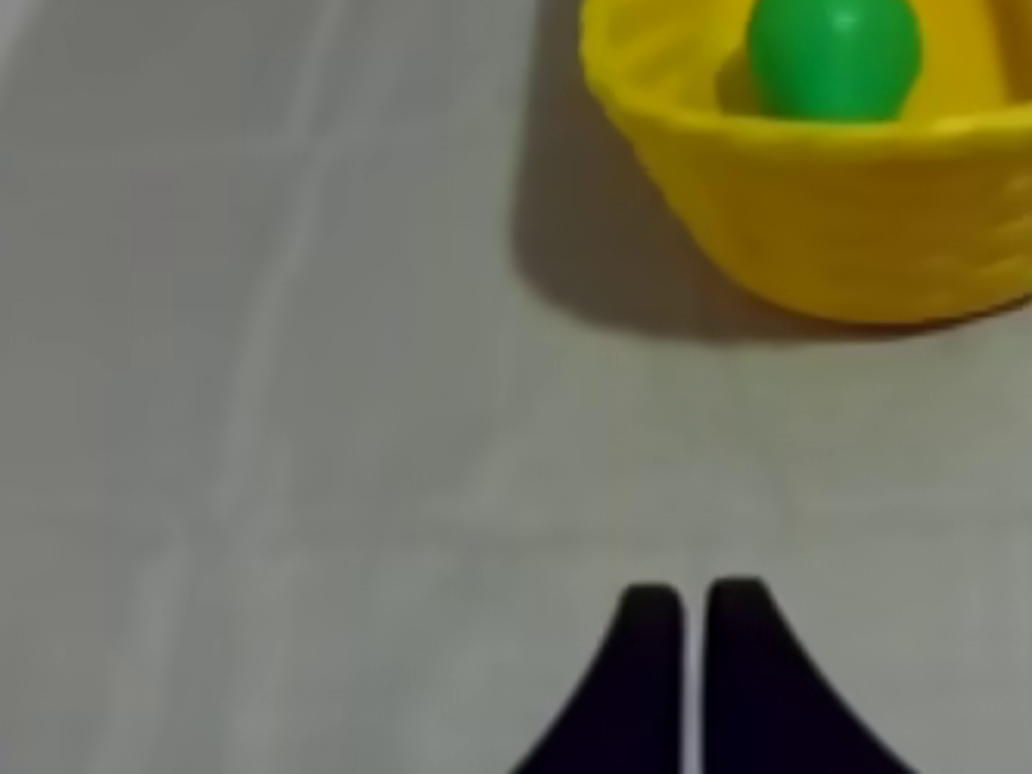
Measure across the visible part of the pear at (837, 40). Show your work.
Physical size ≈ 6.4 cm
Opposite edges: (747, 40), (921, 40)
Size in the image = 921 − 747 = 174 px
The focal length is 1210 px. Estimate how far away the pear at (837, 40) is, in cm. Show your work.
Distance = focal length × physical size / size in the image = 1210 × 6.4 / 174 = 44.5 cm
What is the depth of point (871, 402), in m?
0.401
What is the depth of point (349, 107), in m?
0.514
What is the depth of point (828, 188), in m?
0.332
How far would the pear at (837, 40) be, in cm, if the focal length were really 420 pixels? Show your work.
Distance = focal length × physical size / size in the image = 420 × 6.4 / 174 = 15.4 cm
